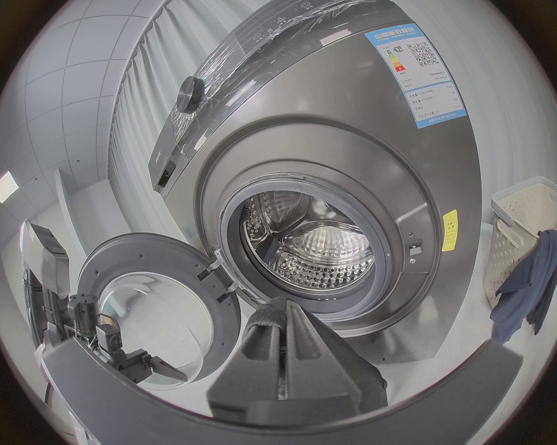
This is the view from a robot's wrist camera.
[request] So how far away from us is point [209, 228] in this picture, in cm? No need to be exact.
[reply] 33cm
[request] So how far away from us is point [240, 147] in this picture, in cm? No need to be exact.
[reply] 19cm
[request] So how far away from us is point [269, 132] in this picture, in cm? No need to be exact.
[reply] 17cm
[request] So how far away from us is point [199, 140] in this picture, in cm? No need to be exact.
[reply] 21cm
[request] So how far away from us is point [221, 251] in this picture, in cm? No need to be exact.
[reply] 35cm
